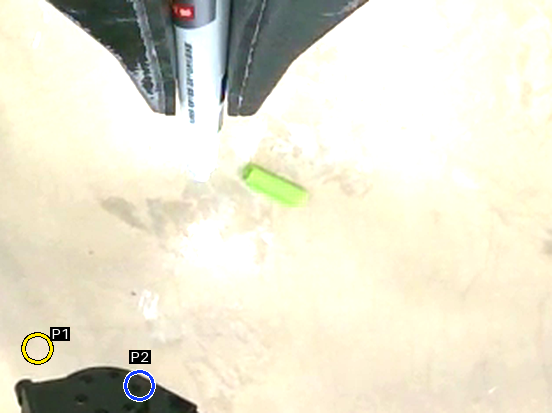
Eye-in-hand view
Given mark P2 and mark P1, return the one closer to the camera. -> mark P2
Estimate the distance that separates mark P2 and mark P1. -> about 15.1 cm
